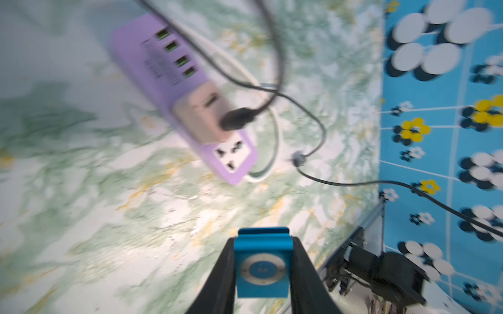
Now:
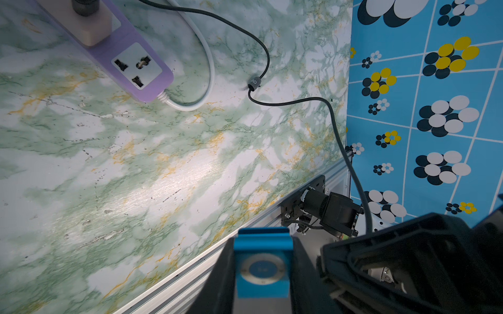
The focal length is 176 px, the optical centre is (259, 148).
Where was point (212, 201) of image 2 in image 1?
hidden
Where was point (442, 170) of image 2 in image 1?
[492, 226]
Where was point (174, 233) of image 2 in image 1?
out of view
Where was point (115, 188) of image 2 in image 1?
[191, 273]
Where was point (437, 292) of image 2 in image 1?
out of view
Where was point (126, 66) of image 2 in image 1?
[224, 153]
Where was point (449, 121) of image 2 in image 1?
[494, 174]
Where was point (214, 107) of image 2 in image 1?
[277, 172]
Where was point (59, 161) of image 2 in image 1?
[149, 252]
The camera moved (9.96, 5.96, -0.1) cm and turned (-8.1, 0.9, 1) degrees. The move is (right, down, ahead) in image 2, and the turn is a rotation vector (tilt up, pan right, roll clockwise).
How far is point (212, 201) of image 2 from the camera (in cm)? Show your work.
Same point in image 1: hidden, so can't triangulate
Estimated depth: about 31.5 cm
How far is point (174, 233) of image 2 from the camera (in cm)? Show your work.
Same point in image 1: out of view, so can't triangulate
Estimated depth: about 27.7 cm
